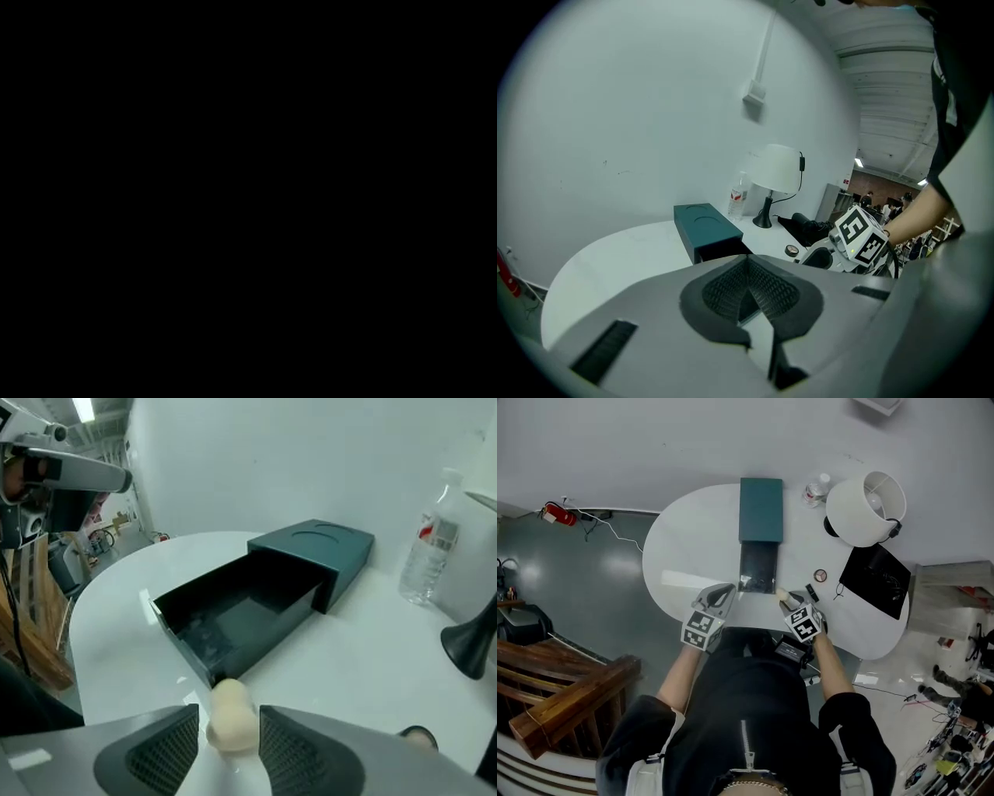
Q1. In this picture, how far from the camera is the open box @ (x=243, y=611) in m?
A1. 0.243 m

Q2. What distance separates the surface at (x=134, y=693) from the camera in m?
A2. 0.145 m

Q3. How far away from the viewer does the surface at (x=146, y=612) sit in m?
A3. 0.253 m

